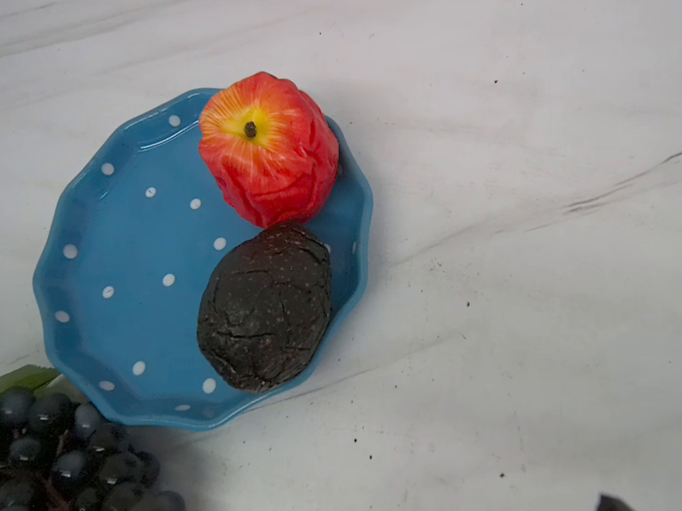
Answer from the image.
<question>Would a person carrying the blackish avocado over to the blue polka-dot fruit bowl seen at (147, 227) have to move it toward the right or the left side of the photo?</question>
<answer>left</answer>
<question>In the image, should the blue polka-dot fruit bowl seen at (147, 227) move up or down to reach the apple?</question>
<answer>up</answer>
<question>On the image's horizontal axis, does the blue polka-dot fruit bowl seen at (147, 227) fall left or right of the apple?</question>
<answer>left</answer>
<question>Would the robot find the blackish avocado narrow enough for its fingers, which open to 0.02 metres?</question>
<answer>no</answer>
